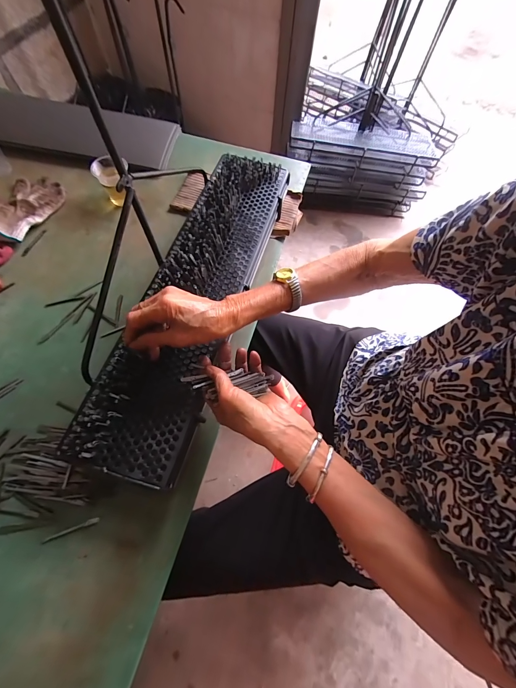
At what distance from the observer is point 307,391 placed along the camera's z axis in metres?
0.579

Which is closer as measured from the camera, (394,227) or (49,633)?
(49,633)

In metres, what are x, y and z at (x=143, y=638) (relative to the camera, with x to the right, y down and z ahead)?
(-0.128, 0.331, 0.351)

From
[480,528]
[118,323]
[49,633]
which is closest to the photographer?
[480,528]

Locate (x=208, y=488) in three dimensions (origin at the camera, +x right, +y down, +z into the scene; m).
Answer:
(-0.154, 0.449, 0.949)

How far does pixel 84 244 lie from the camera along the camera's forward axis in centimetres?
57.5

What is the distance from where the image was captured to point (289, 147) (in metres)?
1.275

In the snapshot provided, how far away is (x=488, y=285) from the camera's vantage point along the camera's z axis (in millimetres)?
261

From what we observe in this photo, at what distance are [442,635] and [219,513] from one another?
30.8cm

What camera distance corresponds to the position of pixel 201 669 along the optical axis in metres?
0.779

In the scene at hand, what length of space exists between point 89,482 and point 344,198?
1.546m

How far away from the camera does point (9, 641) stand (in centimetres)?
34.7

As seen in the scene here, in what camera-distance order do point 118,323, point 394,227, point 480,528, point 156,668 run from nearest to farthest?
1. point 480,528
2. point 118,323
3. point 156,668
4. point 394,227

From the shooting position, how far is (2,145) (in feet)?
2.145

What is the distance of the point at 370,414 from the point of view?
1.289 ft

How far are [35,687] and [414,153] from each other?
177.0 cm

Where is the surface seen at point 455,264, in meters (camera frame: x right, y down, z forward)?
(0.196, -0.080, 0.279)

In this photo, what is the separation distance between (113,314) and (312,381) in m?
0.387

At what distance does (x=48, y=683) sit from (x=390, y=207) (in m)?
1.810

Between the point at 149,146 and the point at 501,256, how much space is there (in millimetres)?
807

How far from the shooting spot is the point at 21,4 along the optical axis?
0.911m

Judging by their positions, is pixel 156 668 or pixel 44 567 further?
pixel 156 668
